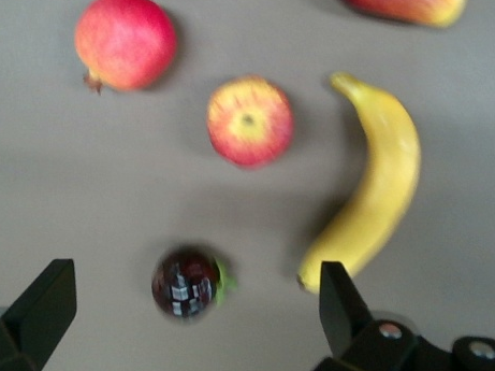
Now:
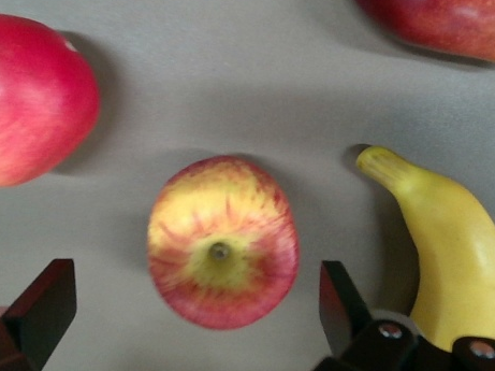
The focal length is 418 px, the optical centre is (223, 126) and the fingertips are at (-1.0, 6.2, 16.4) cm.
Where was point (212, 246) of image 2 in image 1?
[244, 116]
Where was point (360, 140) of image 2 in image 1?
[331, 69]
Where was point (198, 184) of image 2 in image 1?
[236, 82]
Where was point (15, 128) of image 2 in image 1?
[140, 53]
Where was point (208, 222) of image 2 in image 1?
[243, 101]
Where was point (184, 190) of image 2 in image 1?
[229, 85]
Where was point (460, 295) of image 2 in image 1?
[390, 158]
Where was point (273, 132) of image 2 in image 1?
[279, 65]
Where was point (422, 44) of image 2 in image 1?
[365, 10]
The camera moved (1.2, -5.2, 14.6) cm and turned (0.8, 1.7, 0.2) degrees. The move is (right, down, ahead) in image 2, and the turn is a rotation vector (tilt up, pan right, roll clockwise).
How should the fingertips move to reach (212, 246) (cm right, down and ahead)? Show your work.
Match in image 1: (244, 116)
Lens distortion: small
With the camera's turn undone = (244, 116) rotated by (-0.8, -1.7, -0.2) degrees = (232, 122)
Disparity in y = 122 − 246 = -124 px
Pixels from centre = 122 − 126 = -4 px
Depth = (focal length × move down − pixels from centre × move ahead) / disparity = (418 × (-5.2) − (-4) × 14.6) / (-124) = (-2173.6 − (-58.4)) / (-124) = -2115.2 / (-124) = 17.1 cm
Right of the camera = (x − centre x) × depth / focal length = (212 − 223) × 17.1 / 418 = -0.5 cm
Down from the camera = (y − centre y) × depth / focal length = (246 − 126) × 17.1 / 418 = 4.9 cm
Offset = (right, down, depth) − fingertips = (-0.5, 4.9, 17.1) − (-1.0, 6.2, 16.4) = (0.5, -1.3, 0.7) cm
If I closed now, would that point be between the fingertips? maybe
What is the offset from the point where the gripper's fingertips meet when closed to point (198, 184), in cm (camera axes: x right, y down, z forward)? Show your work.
Match in image 1: (236, 82)
Lens distortion: small
With the camera's turn undone = (236, 82) rotated by (-0.8, -1.7, -0.2) degrees = (223, 88)
Disparity in y = 88 − 184 = -96 px
Pixels from centre = 88 − 126 = -38 px
Depth = (focal length × move down − pixels from centre × move ahead) / disparity = (418 × (-5.2) − (-38) × 14.6) / (-96) = (-2173.6 − (-554.8)) / (-96) = -1618.8 / (-96) = 16.9 cm
Right of the camera = (x − centre x) × depth / focal length = (198 − 223) × 16.9 / 418 = -1.0 cm
Down from the camera = (y − centre y) × depth / focal length = (184 − 126) × 16.9 / 418 = 2.3 cm
Offset = (right, down, depth) − fingertips = (-1.0, 2.3, 16.9) − (-1.0, 6.2, 16.4) = (0.0, -3.9, 0.5) cm
If I closed now, would that point be between the fingertips? no
